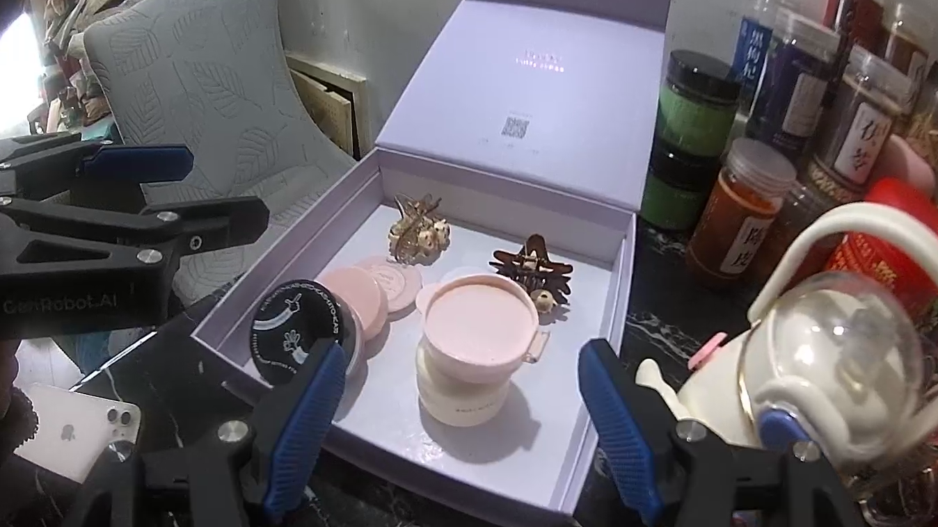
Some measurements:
Query: what is distance of the pink compact seen at (477, 320) to the camera
(a) 210 mm
(b) 358 mm
(c) 124 mm
Result: a
Query: How wide is the pink compact seen at (477, 320) where the fingers would close on it?
(a) 58 mm
(b) 39 mm
Result: a
